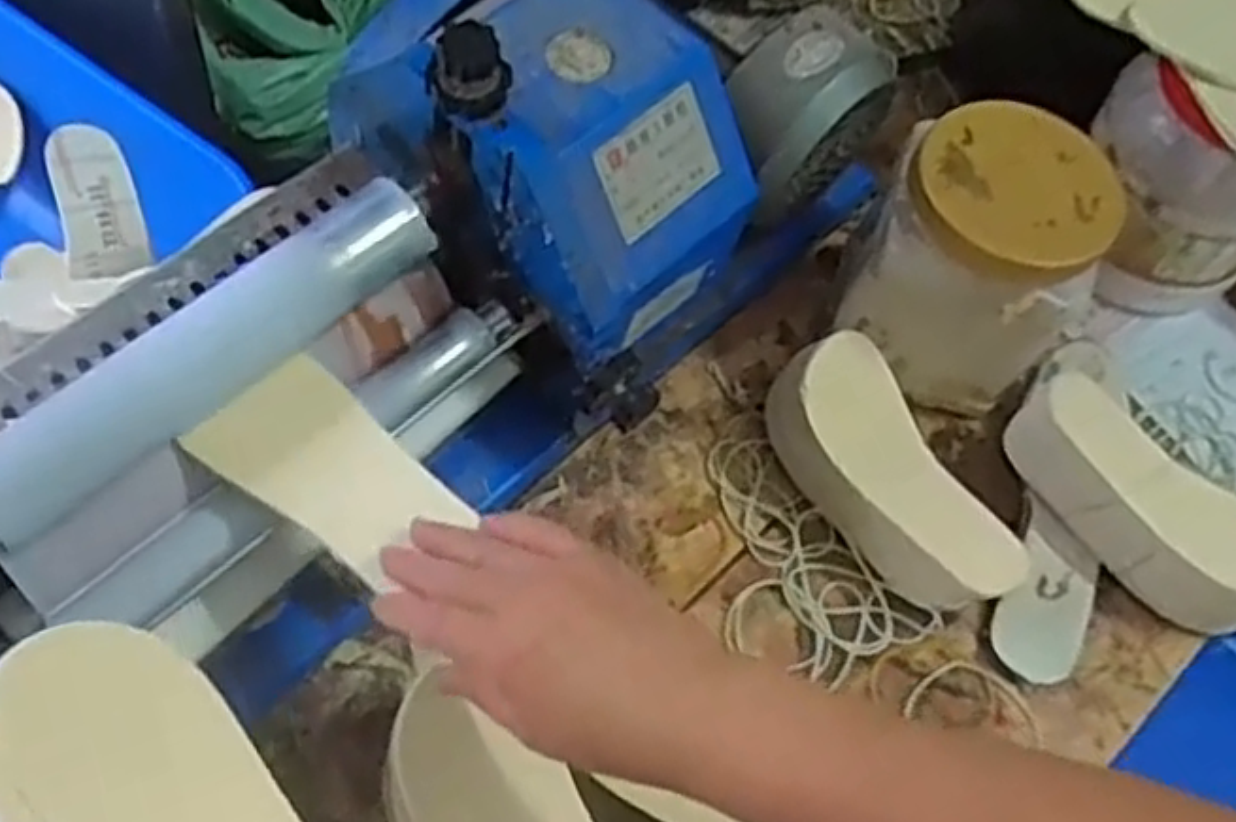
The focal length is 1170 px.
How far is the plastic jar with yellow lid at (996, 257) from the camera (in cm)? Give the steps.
Endpoints: (1052, 113), (912, 401)
Physical size: about 20.2 cm
Size in the image = sqrt((1052 - 912)^2 + (401 - 113)^2) = 320 px
Distance from the camera = focal length * physical size / size in the image = 1170 * 20.2 / 320 = 73.9 cm
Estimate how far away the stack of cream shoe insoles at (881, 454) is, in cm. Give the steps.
Endpoints: (796, 355), (981, 602)
Physical size: about 18.9 cm
Size in the image = sqrt((981 - 796)^2 + (602 - 355)^2) = 309 px
Distance from the camera = focal length * physical size / size in the image = 1170 * 18.9 / 309 = 71.6 cm
